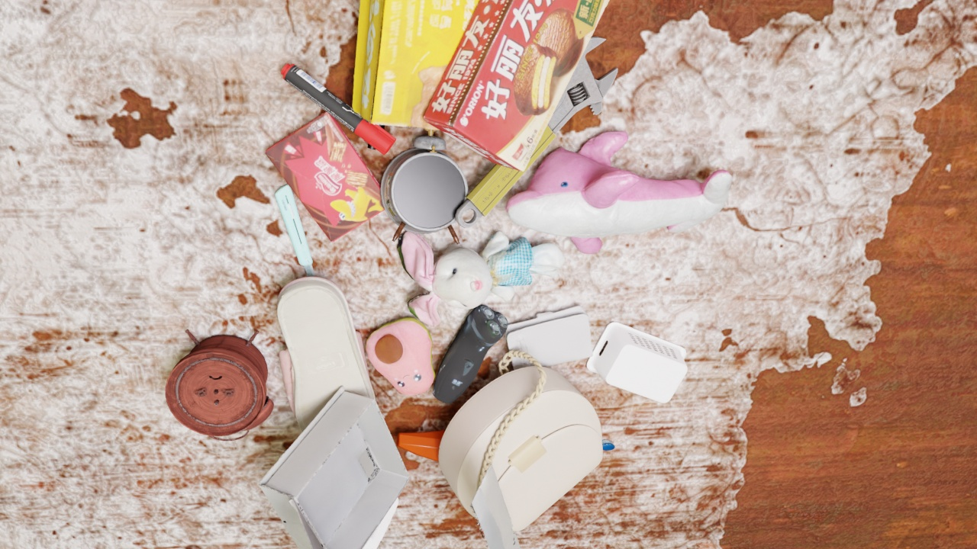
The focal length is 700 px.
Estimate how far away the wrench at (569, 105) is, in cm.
81.9
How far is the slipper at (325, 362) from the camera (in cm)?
90.6
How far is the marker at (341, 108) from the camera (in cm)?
79.2
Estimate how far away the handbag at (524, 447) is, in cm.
93.6
